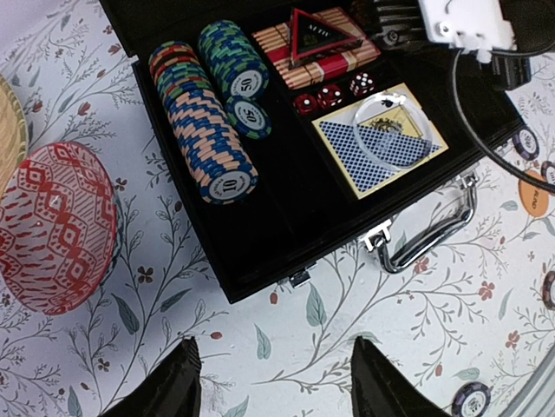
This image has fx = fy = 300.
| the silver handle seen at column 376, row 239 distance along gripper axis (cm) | 9.5 |
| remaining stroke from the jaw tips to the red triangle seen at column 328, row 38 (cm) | 18.3 |
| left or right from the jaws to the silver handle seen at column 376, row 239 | right |
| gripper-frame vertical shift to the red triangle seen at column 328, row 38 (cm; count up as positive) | 11.7 |
